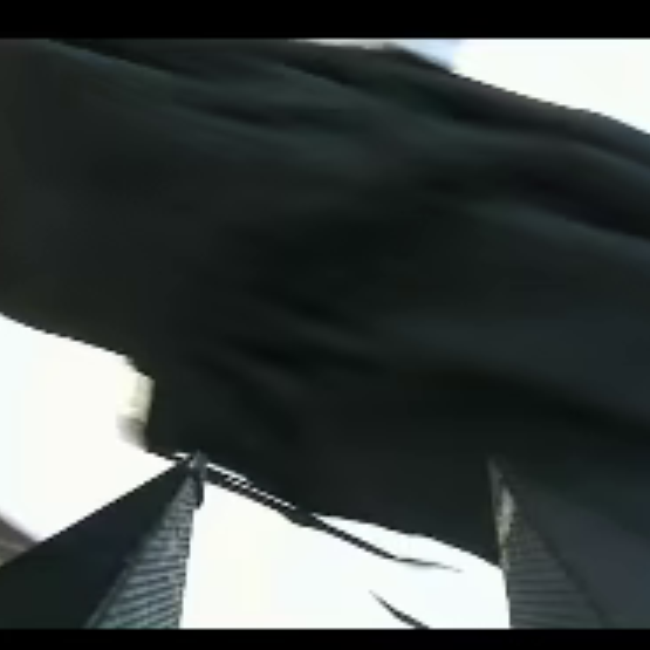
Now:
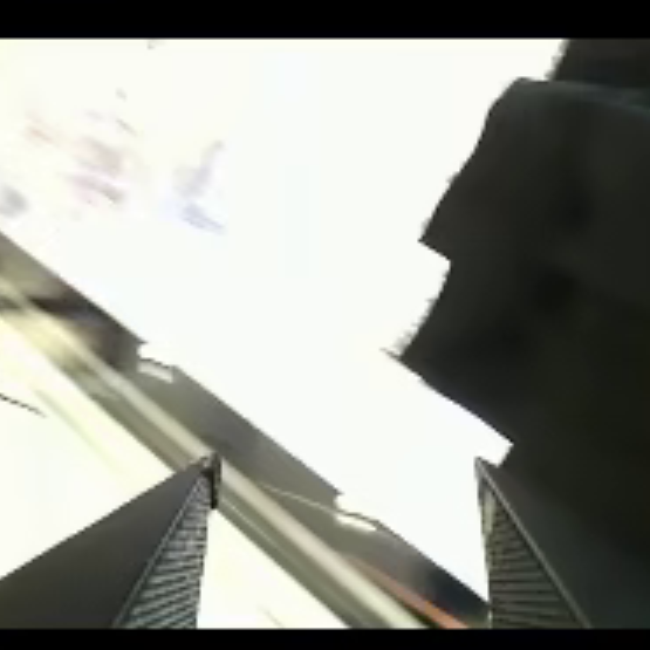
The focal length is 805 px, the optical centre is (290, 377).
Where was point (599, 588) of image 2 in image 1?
on the gripper
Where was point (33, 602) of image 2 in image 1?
on the gripper
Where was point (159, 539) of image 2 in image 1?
on the gripper
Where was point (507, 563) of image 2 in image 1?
on the gripper
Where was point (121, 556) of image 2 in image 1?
on the gripper
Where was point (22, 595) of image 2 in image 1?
on the gripper
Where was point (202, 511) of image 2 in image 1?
on the gripper
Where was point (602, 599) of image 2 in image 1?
on the gripper
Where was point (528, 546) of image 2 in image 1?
on the gripper
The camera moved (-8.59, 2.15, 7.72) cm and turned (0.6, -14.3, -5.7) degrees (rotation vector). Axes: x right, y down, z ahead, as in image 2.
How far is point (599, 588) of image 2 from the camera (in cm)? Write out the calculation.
Match in image 1: it moves with the camera, so can't triangulate
Depth by eye ≈ 11.0 cm
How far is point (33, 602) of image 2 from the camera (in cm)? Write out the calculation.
Match in image 1: it moves with the camera, so can't triangulate
Depth by eye ≈ 10.4 cm
